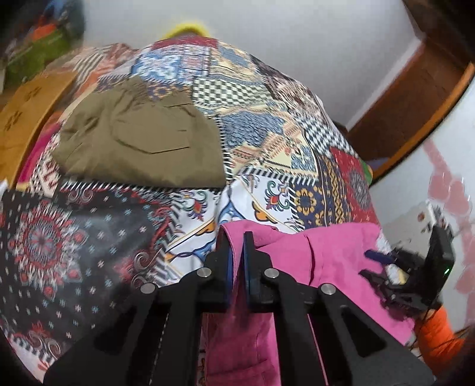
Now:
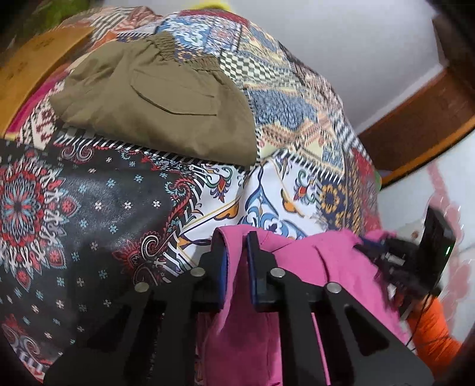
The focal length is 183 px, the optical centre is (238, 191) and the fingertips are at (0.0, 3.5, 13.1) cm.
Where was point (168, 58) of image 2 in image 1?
[143, 100]
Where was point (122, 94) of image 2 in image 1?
[107, 144]
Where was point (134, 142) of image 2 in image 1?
[123, 181]
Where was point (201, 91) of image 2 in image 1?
[174, 127]
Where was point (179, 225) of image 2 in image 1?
[164, 244]
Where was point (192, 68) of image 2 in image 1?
[165, 106]
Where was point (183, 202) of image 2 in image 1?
[163, 225]
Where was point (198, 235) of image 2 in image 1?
[181, 249]
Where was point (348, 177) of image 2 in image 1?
[323, 177]
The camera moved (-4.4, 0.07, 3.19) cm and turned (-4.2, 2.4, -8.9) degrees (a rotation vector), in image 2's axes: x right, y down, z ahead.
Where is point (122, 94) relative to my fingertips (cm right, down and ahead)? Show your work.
In image 1: (107, 144)
Lens distortion: too large to triangulate
Depth by eye ≈ 13.6 cm
Right of the camera ≈ -11.6 cm
Down from the camera ≈ -9.7 cm
Offset = (right, down, depth) - fingertips = (-11.6, -9.7, 13.6) - (0.0, 3.5, 13.1) = (-11.6, -13.2, 0.5) cm
If I closed now, would that point be between the fingertips? no
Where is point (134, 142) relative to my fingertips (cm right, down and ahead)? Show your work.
In image 1: (123, 181)
Lens distortion: too large to triangulate
Depth by eye ≈ 15.6 cm
Right of the camera ≈ -10.4 cm
Down from the camera ≈ -4.9 cm
Offset = (right, down, depth) - fingertips = (-10.4, -4.9, 15.6) - (0.0, 3.5, 13.1) = (-10.4, -8.4, 2.5) cm
If I closed now, would that point be between the fingertips? no
